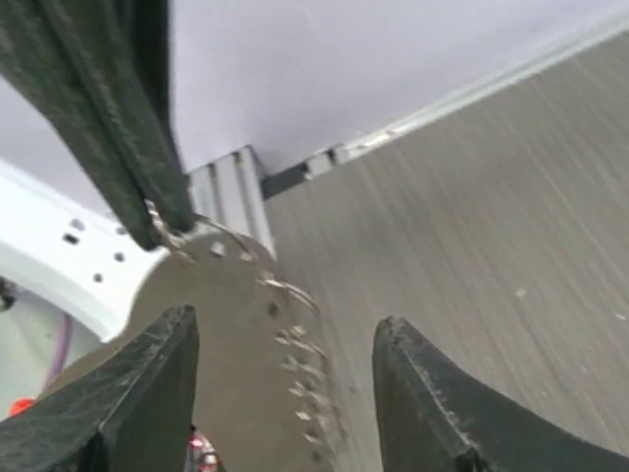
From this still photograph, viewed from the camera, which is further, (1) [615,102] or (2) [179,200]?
(1) [615,102]

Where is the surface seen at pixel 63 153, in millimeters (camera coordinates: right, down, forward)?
(-253, -83, 706)

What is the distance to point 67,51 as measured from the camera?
137mm

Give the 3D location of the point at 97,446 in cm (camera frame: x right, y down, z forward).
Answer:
(-2.4, 2.4, 7.8)

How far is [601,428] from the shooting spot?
428 mm

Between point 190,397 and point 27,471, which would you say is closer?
point 27,471

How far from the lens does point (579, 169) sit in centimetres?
56.4

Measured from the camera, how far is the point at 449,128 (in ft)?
2.146

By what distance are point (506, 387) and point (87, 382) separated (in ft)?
1.338

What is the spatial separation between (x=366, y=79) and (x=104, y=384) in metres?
0.656

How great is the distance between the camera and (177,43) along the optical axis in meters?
0.662

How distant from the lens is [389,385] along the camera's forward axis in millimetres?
116

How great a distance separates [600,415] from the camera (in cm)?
43.3

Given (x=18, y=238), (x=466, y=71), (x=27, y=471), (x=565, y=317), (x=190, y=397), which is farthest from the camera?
(x=466, y=71)

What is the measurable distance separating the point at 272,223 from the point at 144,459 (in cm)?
57.1

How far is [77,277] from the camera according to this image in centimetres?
39.3

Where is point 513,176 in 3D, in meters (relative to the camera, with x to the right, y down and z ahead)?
(0.163, -0.049, 0.586)

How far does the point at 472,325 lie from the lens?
1.670ft

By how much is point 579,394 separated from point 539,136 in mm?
242

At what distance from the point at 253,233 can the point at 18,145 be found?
252 millimetres

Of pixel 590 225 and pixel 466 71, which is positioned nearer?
pixel 590 225

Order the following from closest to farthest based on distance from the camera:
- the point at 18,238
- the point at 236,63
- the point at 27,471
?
1. the point at 27,471
2. the point at 18,238
3. the point at 236,63

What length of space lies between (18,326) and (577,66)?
0.592 m
